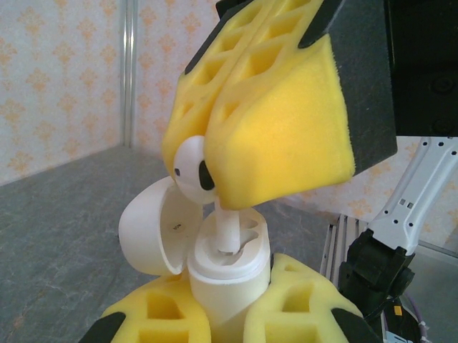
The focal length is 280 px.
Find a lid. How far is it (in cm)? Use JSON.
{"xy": [159, 241], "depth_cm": 6.3}
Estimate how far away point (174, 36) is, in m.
0.80
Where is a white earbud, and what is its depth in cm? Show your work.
Location: (195, 181)
Opposite edges: (185, 140), (199, 203)
Apparent size = √((199 - 185)² + (203 - 140)²) = 65 px
True size ≈ 1.5 cm
Depth = focal length · true size / apparent size = 280 · 1.5 / 65 = 6.5 cm
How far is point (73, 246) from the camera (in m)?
0.50
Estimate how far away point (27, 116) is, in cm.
65.9
